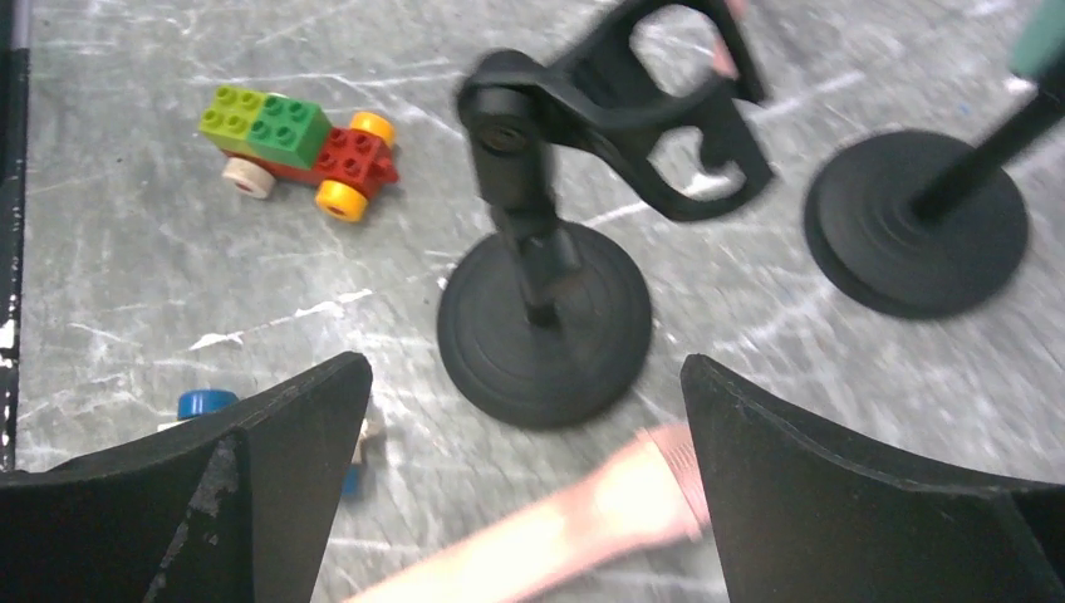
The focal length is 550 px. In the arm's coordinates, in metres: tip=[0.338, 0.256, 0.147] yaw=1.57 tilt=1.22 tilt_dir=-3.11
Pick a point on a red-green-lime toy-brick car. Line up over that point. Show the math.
Red-green-lime toy-brick car: pixel (271, 131)
Where the gripper would land: (553, 427)
Offset right in the image ≈ -0.152 m
Offset up in the image ≈ 0.156 m
Image right, in the arm's axes = (cos(yaw), sin(yaw)) = (cos(1.57), sin(1.57)) = (0.001, 1.000)
Image up, in the arm's axes = (-sin(yaw), cos(yaw)) = (-1.000, 0.001)
Move = offset right × image right + offset up × image up = -0.152 × (0.001, 1.000) + 0.156 × (-1.000, 0.001) = (-0.156, -0.152) m
New position = tip + move = (0.338, 0.256) + (-0.156, -0.152) = (0.182, 0.104) m
Distance to move = √((-0.156)² + (-0.152)²) = 0.218 m
Lined up before the move (within 0.02 m)? 0.218 ≥ 0.02, so no
